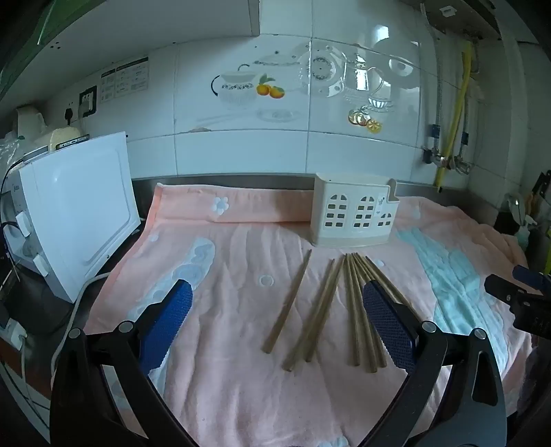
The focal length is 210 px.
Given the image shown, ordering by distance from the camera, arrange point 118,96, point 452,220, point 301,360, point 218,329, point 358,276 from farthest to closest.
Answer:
point 452,220 → point 118,96 → point 358,276 → point 218,329 → point 301,360

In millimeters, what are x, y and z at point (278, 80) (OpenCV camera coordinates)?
(1, -326, 410)

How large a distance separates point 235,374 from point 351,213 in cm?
34.2

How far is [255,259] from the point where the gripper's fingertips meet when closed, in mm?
263

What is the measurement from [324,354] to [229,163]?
17.70 inches

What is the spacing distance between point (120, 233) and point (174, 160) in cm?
22.7

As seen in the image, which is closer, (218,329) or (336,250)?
(218,329)

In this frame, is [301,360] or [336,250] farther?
[336,250]

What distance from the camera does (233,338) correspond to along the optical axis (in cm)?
23.7

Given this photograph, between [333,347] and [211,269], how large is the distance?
0.782 ft

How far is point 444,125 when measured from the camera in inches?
17.93

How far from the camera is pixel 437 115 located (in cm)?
41.6

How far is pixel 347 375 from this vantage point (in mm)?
188

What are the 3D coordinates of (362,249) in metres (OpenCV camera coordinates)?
(0.182, 0.057, 0.429)

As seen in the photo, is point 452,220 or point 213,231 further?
point 452,220

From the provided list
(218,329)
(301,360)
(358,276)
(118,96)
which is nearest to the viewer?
(301,360)

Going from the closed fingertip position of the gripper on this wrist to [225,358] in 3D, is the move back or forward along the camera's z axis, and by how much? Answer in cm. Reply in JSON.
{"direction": "forward", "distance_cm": 7.7}

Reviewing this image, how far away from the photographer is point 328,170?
1.706 ft

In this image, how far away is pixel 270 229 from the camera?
48.7cm

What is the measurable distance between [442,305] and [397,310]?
12.57 inches

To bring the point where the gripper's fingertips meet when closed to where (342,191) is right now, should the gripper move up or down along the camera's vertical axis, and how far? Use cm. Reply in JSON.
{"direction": "up", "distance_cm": 9.2}

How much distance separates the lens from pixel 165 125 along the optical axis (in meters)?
0.434

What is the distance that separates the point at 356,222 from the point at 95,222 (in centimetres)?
52.2

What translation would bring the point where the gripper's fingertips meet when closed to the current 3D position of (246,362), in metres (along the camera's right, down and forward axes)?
(-0.037, 0.128, 0.076)

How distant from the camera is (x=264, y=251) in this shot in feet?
1.349

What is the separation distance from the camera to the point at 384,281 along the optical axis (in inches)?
13.16

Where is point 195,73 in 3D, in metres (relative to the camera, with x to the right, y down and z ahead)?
(-0.194, -0.353, 0.381)
